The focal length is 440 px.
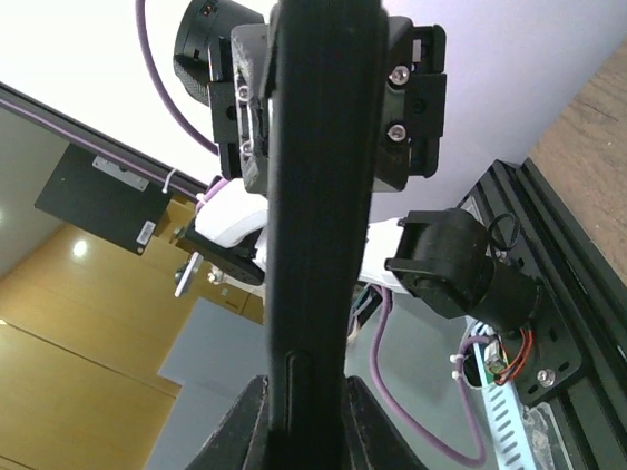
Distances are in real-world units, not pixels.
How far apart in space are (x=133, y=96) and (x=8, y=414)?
3192 mm

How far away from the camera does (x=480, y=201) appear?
0.659m

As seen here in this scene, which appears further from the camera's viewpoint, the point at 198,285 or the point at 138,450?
the point at 198,285

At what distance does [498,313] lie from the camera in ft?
1.362

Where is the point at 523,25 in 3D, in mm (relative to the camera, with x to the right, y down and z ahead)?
(274, -273, 576)

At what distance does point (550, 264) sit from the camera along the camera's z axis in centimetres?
44.1

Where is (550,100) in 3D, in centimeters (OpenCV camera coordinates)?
(33.4, -18.9, 62.2)

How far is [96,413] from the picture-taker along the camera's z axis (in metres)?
3.031

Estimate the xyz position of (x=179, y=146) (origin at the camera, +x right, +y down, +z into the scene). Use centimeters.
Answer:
(-22.8, -15.1, 73.7)

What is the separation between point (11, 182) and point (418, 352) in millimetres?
3486

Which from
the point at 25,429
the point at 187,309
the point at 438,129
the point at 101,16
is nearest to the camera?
the point at 438,129

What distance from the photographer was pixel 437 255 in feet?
1.271

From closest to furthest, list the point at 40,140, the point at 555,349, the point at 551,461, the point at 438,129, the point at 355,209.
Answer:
the point at 355,209 < the point at 438,129 < the point at 551,461 < the point at 555,349 < the point at 40,140

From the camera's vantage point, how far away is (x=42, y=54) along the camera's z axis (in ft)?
2.212

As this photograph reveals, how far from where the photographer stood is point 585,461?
311mm

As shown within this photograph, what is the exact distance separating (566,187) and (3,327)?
3837 mm

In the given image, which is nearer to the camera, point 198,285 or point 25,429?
point 25,429

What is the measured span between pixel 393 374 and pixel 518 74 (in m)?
0.465

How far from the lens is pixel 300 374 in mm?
72

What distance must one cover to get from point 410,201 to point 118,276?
3453 millimetres

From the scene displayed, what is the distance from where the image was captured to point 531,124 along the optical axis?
644 millimetres

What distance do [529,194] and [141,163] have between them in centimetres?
60.8
